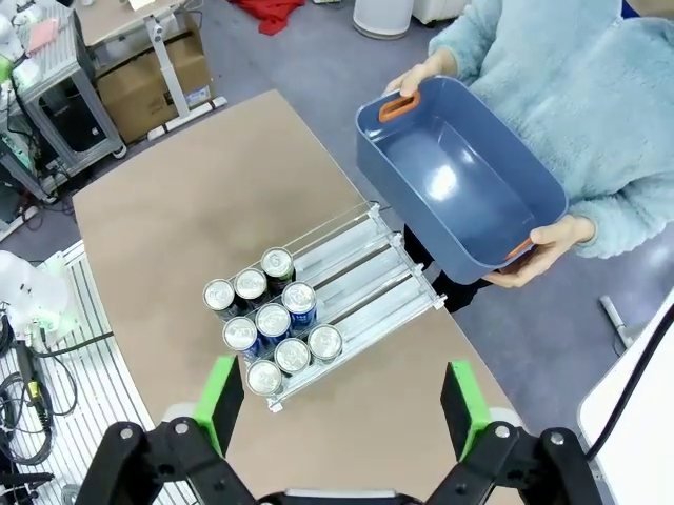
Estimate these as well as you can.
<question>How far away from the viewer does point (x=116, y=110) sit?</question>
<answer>1.617 m</answer>
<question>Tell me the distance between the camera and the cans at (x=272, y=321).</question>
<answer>0.557 m</answer>
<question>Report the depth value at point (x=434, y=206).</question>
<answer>0.539 m</answer>
